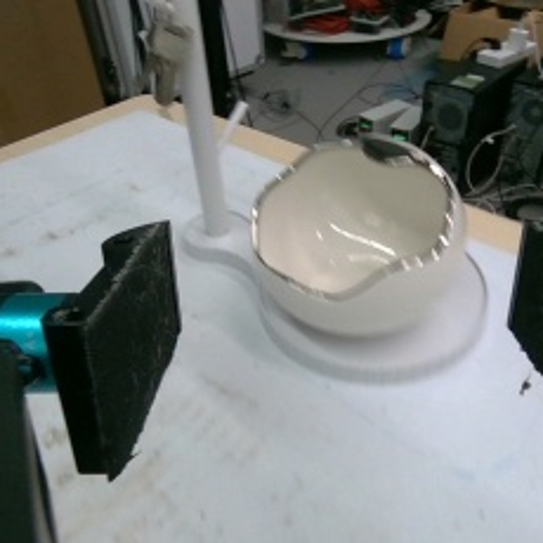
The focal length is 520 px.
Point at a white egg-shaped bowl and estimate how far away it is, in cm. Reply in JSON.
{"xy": [357, 213], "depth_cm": 37.0}
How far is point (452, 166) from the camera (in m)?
1.616
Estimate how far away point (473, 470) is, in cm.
27.6
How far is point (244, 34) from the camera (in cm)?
261.1
